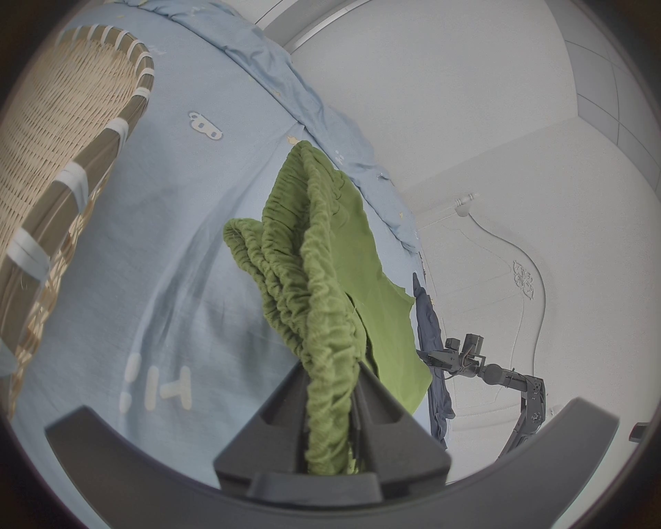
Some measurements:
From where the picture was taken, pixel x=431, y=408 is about 15.9 in away.
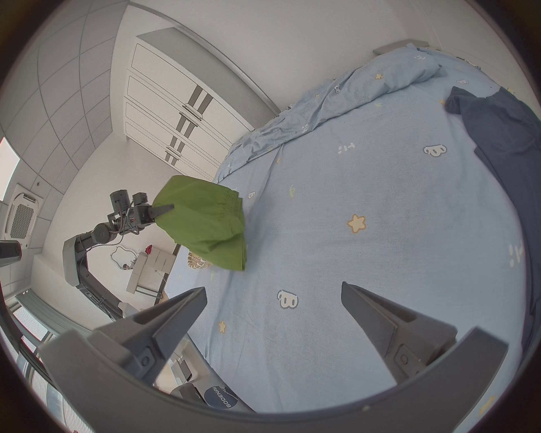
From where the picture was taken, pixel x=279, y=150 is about 25.3 in away.
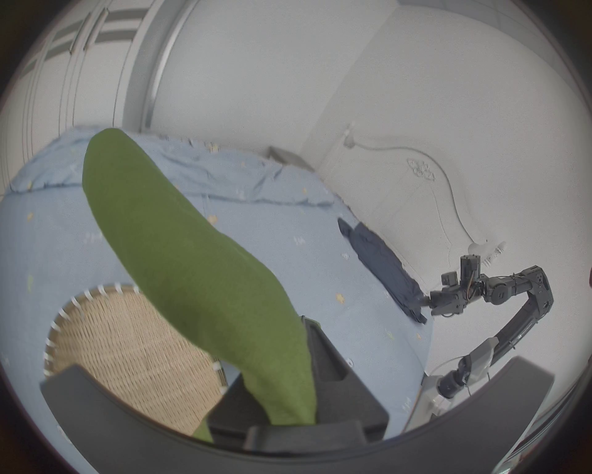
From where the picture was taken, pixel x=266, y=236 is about 20.1 in away.
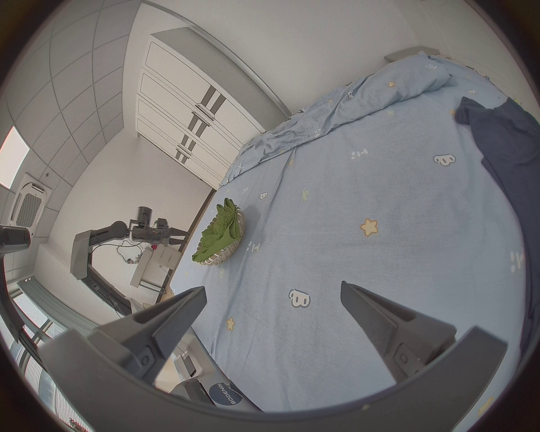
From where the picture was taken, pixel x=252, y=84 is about 47.2 in away.
